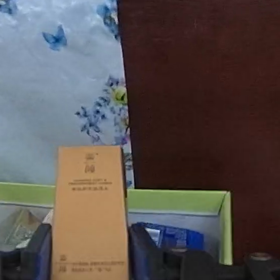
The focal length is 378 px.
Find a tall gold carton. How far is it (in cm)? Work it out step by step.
Pixel: (90, 217)
Endpoints: (53, 229), (126, 229)
Size in the image = 126 - 53 = 73 px
True size ≈ 2.6 cm
Depth = focal length × true size / size in the image = 378 × 2.6 / 73 = 13.5 cm
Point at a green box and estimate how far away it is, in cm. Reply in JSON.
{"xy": [227, 217], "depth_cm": 24.0}
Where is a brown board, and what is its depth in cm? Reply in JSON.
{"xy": [240, 116], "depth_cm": 27.5}
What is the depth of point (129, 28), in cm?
27.2
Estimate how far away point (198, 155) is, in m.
0.29
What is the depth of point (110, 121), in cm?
30.2
